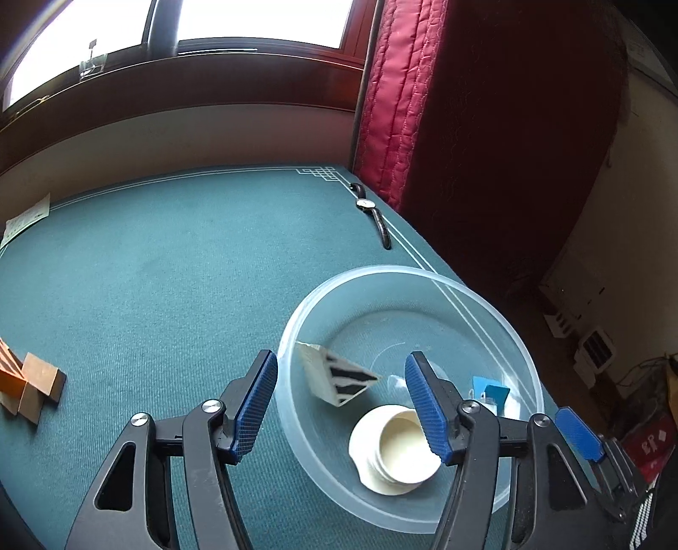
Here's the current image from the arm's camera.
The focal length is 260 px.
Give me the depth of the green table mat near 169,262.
23.6 cm, roughly.
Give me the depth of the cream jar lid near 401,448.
14.0 cm, roughly.
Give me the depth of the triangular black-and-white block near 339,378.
15.6 cm, roughly.
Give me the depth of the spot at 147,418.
6.1 cm, roughly.
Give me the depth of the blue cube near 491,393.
18.4 cm, roughly.
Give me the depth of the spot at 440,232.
48.9 cm, roughly.
